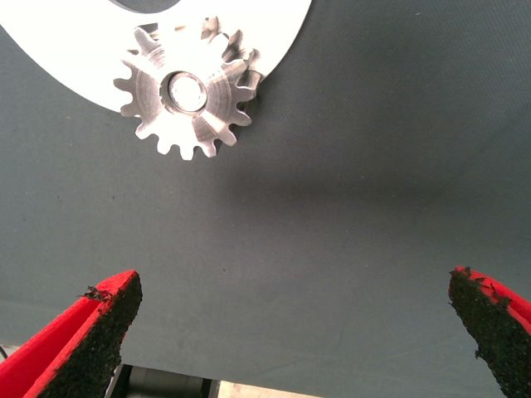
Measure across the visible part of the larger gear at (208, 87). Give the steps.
Actual size: about 4.9 cm
Endpoints: (133, 96), (257, 82)
Apparent size = sqrt((257 - 133)^2 + (96 - 82)^2) = 125 px
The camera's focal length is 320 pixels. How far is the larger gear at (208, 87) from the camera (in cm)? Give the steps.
Distance from the camera = focal length * actual size / apparent size = 320 * 4.9 / 125 = 12.5 cm
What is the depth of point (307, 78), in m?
0.140
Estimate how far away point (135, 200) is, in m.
0.180
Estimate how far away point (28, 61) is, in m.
0.142
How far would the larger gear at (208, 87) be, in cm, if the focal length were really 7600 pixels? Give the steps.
Distance from the camera = focal length * actual size / apparent size = 7600 * 4.9 / 125 = 297.9 cm
